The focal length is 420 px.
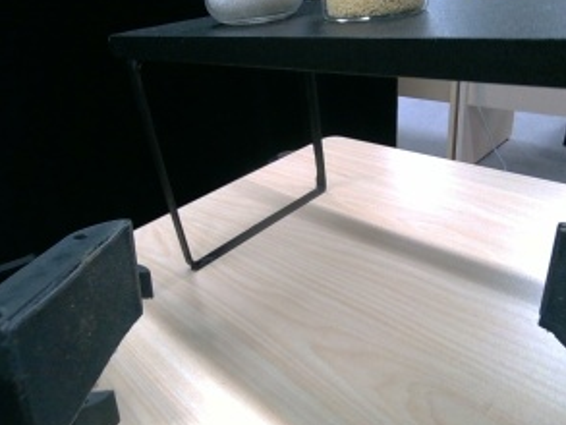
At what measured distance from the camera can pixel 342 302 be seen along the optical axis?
0.351 meters

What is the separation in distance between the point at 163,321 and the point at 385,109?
1305mm

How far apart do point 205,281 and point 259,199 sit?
158mm

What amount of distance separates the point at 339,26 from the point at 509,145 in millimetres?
2141

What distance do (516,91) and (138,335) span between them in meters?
1.621

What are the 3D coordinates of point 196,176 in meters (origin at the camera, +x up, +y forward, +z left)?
(0.103, 1.213, 0.247)

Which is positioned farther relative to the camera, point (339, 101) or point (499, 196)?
point (339, 101)

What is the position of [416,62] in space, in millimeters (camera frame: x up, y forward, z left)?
(58, 161, -52)

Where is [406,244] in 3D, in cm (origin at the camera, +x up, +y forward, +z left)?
(-3.1, 41.0, -12.2)

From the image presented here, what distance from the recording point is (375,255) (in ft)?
1.313

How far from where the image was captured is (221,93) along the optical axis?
1.165 metres

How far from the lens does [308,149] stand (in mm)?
654

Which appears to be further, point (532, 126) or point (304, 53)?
point (532, 126)

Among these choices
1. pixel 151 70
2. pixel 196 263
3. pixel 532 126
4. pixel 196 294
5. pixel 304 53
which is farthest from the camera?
pixel 532 126

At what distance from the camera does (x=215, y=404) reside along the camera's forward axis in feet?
0.932

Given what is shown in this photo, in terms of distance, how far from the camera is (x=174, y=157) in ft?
3.797

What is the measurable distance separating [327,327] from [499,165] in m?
1.849

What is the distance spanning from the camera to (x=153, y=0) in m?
1.081

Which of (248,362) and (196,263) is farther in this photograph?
(196,263)

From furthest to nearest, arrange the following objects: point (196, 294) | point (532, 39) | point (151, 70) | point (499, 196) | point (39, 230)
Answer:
1. point (39, 230)
2. point (151, 70)
3. point (499, 196)
4. point (196, 294)
5. point (532, 39)

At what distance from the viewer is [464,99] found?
1.669m

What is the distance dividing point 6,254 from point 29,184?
23.0 centimetres

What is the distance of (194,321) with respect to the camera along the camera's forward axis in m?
0.356
